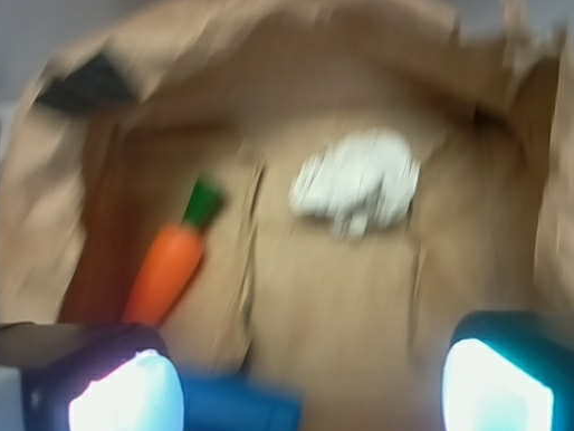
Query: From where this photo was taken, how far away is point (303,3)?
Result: about 16 cm
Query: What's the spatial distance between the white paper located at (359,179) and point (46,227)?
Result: about 14 cm
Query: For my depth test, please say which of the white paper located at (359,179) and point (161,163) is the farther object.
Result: point (161,163)
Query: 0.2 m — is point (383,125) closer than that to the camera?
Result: no
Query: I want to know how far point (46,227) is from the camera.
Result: about 14 cm
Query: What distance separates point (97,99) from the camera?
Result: about 14 cm
